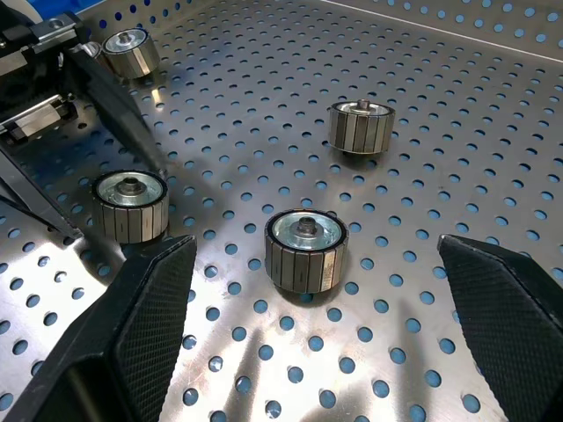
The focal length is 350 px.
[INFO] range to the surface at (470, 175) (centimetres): 19.2
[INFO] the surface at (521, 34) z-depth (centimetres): 25.6
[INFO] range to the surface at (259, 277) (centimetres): 16.4
